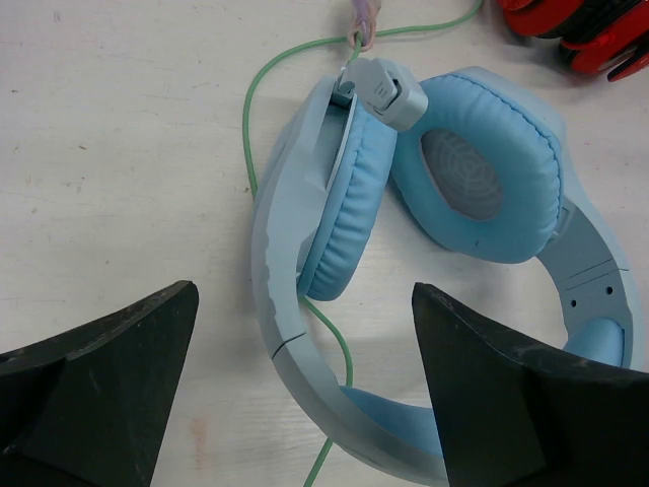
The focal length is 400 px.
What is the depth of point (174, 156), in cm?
23.6
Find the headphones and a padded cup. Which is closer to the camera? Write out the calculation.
Headphones: at (604, 32), depth ~ 26.7 cm
Padded cup: at (514, 144), depth ~ 18.3 cm
Depths: 18.3 < 26.7
Answer: padded cup
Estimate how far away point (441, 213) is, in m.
0.243
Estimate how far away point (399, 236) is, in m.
0.263
